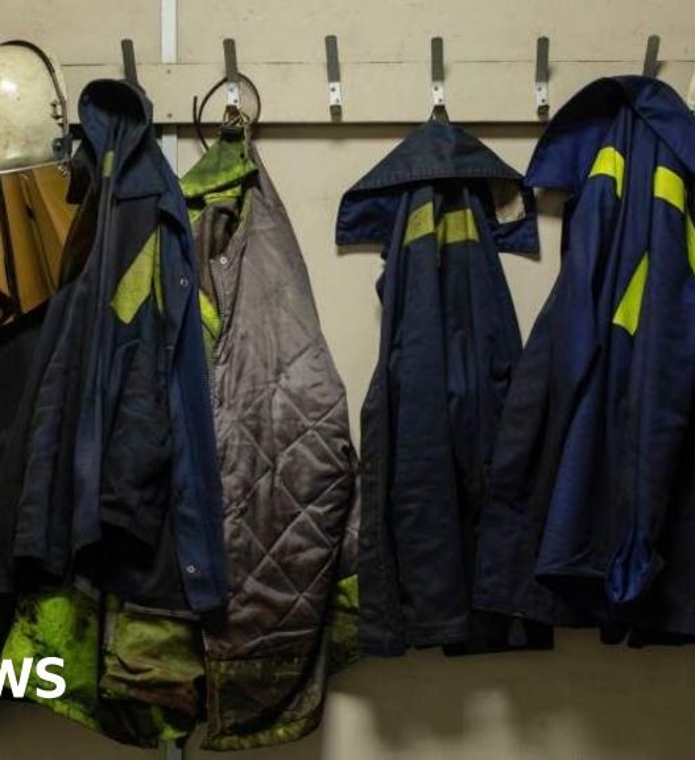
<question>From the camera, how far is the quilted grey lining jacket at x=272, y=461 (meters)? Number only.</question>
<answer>1.978</answer>
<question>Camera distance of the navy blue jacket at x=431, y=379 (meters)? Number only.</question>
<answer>1.973</answer>
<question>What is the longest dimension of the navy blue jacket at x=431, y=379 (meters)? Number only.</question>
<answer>0.775</answer>
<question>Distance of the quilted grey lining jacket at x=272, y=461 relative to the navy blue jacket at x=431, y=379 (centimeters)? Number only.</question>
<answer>26.4</answer>
